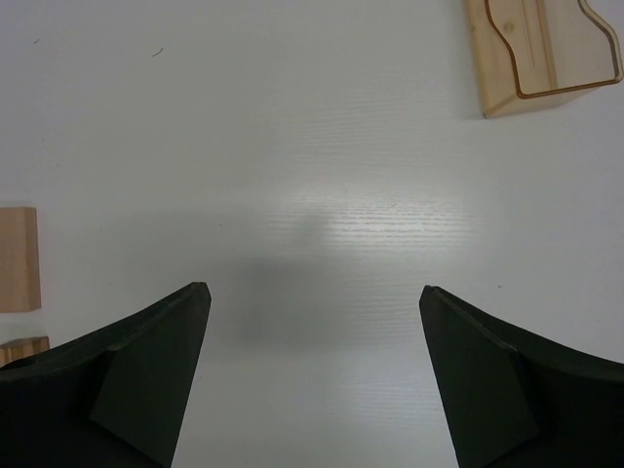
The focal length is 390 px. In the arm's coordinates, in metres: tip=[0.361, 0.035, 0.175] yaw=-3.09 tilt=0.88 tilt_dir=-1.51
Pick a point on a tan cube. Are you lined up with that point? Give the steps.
Tan cube: pixel (20, 292)
Spot straight below the gripper: (316, 267)
Offset right in the image ~ -0.249 m
Offset up in the image ~ -0.019 m
Image right, in the arm's axes = (cos(yaw), sin(yaw)) = (cos(-3.09), sin(-3.09)) = (-0.999, -0.052)
Image up, in the arm's axes = (-sin(yaw), cos(yaw)) = (0.052, -0.999)
Move = offset right * image right + offset up * image up = -0.249 * (-0.999, -0.052) + (-0.019) * (0.052, -0.999) = (0.248, 0.032) m
Goal = tip + move = (0.361, 0.035) + (0.248, 0.032) = (0.609, 0.067) m
Length of the move = sqrt(0.248**2 + 0.032**2) = 0.250 m
Lined up (within 0.02 m)? 0.250 >= 0.02, so no
